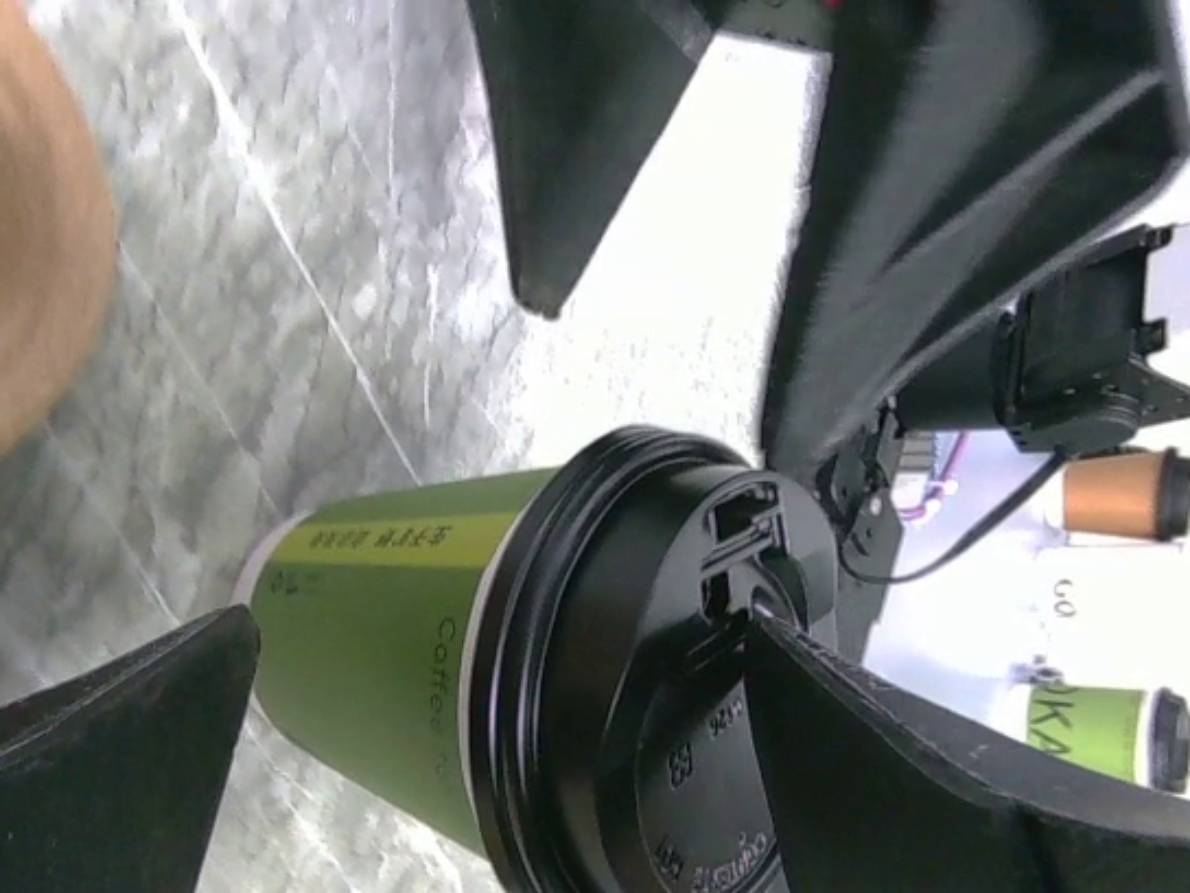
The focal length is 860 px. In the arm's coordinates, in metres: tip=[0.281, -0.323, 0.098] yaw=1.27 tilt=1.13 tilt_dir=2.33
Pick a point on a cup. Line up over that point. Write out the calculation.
Cup: pixel (504, 651)
Going straight down, the gripper lands at: (494, 632)
Error right in the picture ≈ -0.019 m
Error up in the picture ≈ 0.000 m
Picture right, in the arm's axes = (cos(yaw), sin(yaw)) = (cos(1.27), sin(1.27)) = (0.296, 0.955)
Picture up, in the arm's axes = (-sin(yaw), cos(yaw)) = (-0.955, 0.296)
Move = error right × picture right + error up × picture up = -0.019 × (0.296, 0.955) + 0.000 × (-0.955, 0.296) = (-0.006, -0.018) m
New position = tip + move = (0.281, -0.323) + (-0.006, -0.018) = (0.275, -0.341) m
Length of the move = √((-0.006)² + (-0.018)²) = 0.019 m
Already lined up (within 0.02 m)? 0.019 < 0.02, so yes
